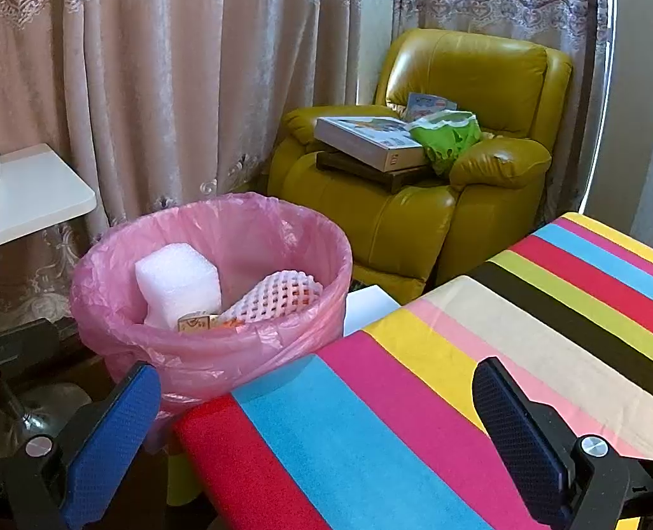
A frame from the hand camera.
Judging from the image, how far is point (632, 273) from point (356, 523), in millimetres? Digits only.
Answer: 425
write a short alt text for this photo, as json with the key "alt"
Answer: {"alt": "A pink-lined bin beside a colourful striped surface, with a mustard armchair and curtains behind"}
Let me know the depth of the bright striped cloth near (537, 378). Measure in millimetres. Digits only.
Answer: 248
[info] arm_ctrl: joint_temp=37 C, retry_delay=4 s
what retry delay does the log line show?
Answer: The retry delay is 4 s.
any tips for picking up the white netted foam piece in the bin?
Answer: Grip it gently since it looks soft and squashable, and lift it straight up so it doesn't snag the pink liner.
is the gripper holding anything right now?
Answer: No, its two fingers are open and nothing is held between them.
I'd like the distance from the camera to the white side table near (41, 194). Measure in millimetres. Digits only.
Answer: 506
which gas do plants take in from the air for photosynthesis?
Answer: carbon dioxide
